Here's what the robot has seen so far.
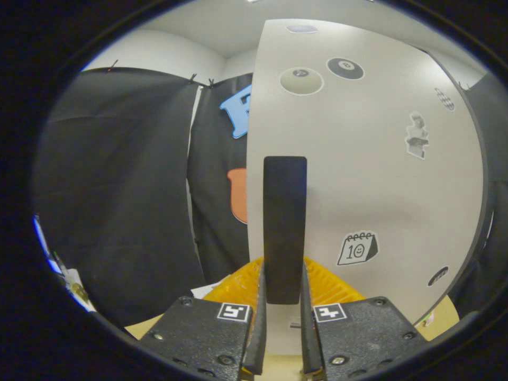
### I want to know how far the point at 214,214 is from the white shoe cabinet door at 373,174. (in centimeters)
About 88.7 cm.

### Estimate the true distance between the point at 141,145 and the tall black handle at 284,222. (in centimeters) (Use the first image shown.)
Around 97.2 cm, point to point.

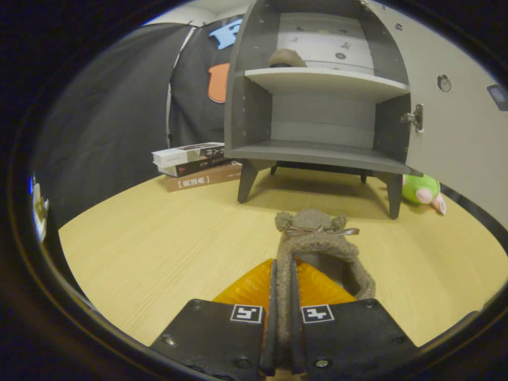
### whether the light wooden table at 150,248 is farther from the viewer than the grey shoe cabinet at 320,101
no

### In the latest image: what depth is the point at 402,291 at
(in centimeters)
Its depth is about 11.6 cm.

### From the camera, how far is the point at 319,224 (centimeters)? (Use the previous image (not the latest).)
About 15.2 cm from the camera.

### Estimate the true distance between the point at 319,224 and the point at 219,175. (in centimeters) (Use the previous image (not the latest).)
roughly 82.9 cm

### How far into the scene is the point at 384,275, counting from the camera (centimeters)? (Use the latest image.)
15.0 cm from the camera.

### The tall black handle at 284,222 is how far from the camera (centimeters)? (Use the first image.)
The depth is 12.0 cm.

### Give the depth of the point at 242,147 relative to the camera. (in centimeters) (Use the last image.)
Roughly 36.4 cm.

